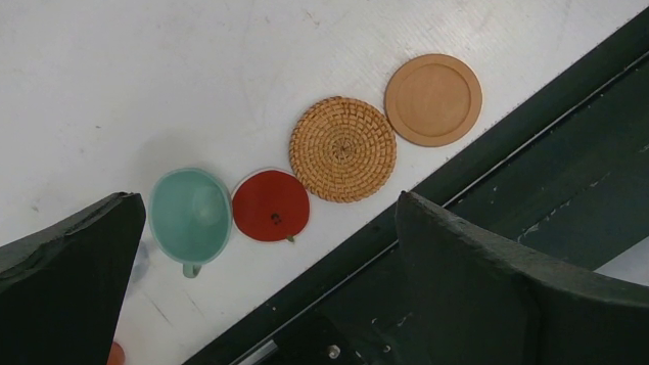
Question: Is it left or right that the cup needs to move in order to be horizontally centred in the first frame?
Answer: right

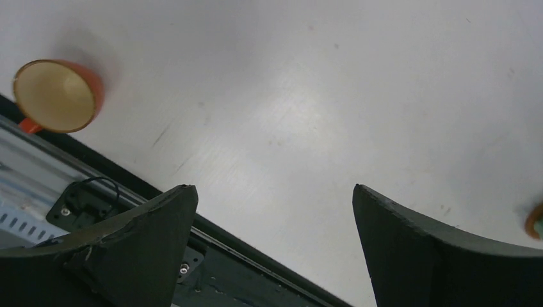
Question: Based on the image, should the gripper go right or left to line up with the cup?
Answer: left

